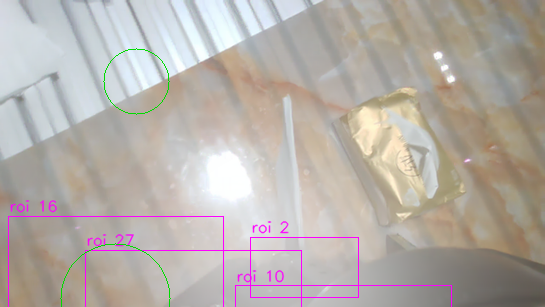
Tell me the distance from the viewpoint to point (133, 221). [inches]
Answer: 17.3 inches.
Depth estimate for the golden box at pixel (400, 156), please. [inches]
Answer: 16.2 inches.
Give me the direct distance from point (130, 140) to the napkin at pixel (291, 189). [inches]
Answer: 7.8 inches.
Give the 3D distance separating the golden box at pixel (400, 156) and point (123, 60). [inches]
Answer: 13.5 inches.
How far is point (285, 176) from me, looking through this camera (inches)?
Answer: 18.1 inches.
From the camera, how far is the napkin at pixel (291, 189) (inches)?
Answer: 18.0 inches.
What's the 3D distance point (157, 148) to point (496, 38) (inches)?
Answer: 17.8 inches.
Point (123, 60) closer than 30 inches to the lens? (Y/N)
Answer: Y.
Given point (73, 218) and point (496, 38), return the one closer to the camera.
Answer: Point (73, 218).
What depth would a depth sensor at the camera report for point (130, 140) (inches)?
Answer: 17.9 inches.
